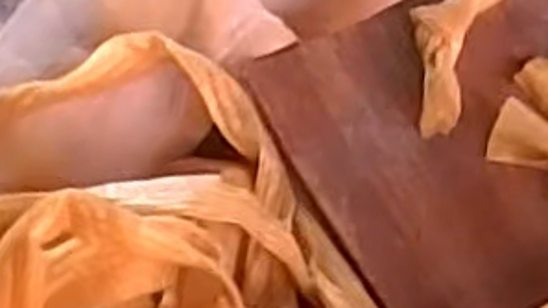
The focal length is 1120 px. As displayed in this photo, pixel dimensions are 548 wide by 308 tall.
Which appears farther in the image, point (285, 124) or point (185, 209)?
point (285, 124)

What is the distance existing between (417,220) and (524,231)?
0.040 m

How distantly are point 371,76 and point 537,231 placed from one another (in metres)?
0.090

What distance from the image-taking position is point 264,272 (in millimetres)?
419

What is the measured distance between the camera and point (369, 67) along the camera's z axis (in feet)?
1.456

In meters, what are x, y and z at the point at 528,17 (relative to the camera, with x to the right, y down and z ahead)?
(0.104, -0.056, 0.452)

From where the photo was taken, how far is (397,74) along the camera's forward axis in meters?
0.442

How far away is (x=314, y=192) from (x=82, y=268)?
0.095m

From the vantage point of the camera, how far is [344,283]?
40.5 cm

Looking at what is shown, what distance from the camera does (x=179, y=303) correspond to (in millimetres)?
397

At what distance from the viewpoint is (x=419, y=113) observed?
0.431 metres

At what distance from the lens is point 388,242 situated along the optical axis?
0.410 meters

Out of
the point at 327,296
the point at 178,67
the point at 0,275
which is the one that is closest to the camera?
the point at 0,275

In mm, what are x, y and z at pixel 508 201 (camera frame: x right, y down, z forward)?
(88, 18, 417)

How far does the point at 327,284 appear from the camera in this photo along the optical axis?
0.405 meters

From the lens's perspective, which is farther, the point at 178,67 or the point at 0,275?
the point at 178,67

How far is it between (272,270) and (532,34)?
0.143 meters

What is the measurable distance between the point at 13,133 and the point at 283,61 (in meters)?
0.112

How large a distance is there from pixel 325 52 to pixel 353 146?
4.2cm

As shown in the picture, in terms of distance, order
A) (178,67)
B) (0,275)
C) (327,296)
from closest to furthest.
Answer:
(0,275) < (327,296) < (178,67)

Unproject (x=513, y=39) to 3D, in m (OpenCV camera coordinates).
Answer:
(0.097, -0.046, 0.447)

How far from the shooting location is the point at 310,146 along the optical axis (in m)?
0.429
